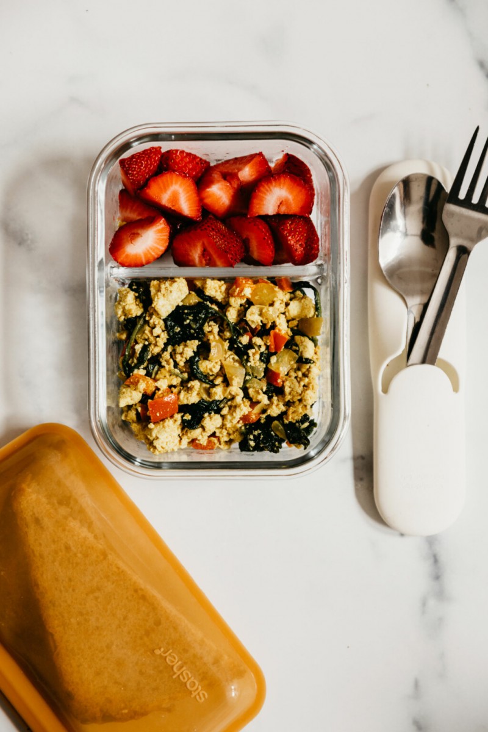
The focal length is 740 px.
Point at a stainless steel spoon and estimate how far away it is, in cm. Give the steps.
Location: (413, 243)
Endpoints: (407, 354), (417, 172)
Size in pixels = sqrt((417 - 407)**2 + (354 - 172)**2) = 182 px
Real size ~ 10.8 cm
Distance from the camera = focal length * real size / size in pixels = 740 * 10.8 / 182 = 43.9 cm
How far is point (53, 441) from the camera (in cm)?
45.4
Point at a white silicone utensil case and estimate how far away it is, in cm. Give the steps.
Location: (415, 394)
Endpoints: (394, 166), (426, 535)
Size in pixels = sqrt((426 - 394)**2 + (535 - 166)**2) = 370 px
Real size ~ 22.3 cm
Distance from the camera = focal length * real size / size in pixels = 740 * 22.3 / 370 = 44.6 cm
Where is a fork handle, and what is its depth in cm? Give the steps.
Location: (439, 307)
Endpoints: (420, 362), (461, 244)
Size in pixels = sqrt((461 - 420)**2 + (362 - 244)**2) = 125 px
Real size ~ 7.4 cm
Distance from the camera = focal length * real size / size in pixels = 740 * 7.4 / 125 = 43.8 cm
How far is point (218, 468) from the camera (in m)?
0.425
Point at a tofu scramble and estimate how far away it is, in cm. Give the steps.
Location: (219, 362)
Endpoints: (121, 358), (318, 366)
Size in pixels = sqrt((318 - 121)**2 + (366 - 358)**2) = 197 px
Real size ~ 11.3 cm
Distance from the camera = focal length * real size / size in pixels = 740 * 11.3 / 197 = 42.4 cm
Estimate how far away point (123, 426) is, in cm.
44.3
